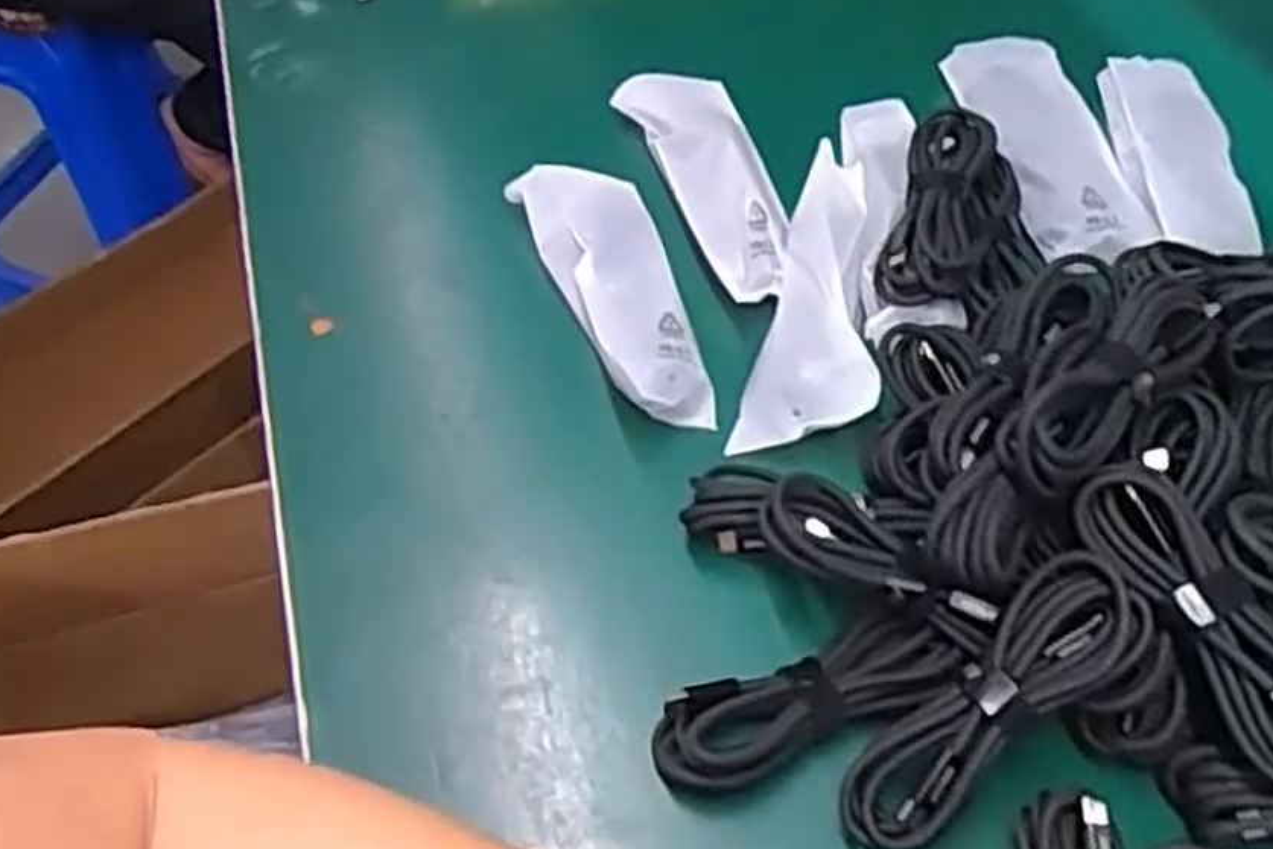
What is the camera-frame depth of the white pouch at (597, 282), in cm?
51.6
